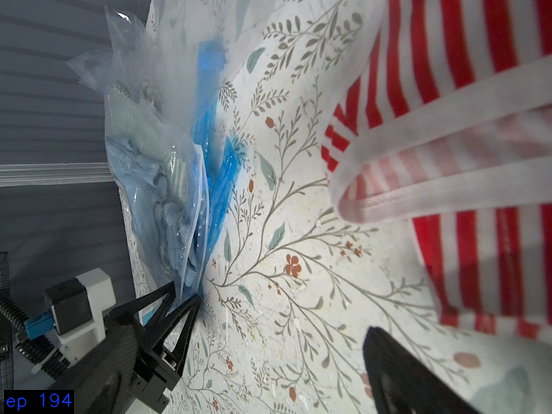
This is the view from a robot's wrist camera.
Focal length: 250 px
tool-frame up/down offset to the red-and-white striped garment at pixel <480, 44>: Up by 95 millimetres
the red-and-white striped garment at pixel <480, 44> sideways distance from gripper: Right by 71 millimetres
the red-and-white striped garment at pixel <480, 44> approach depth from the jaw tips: 27 millimetres
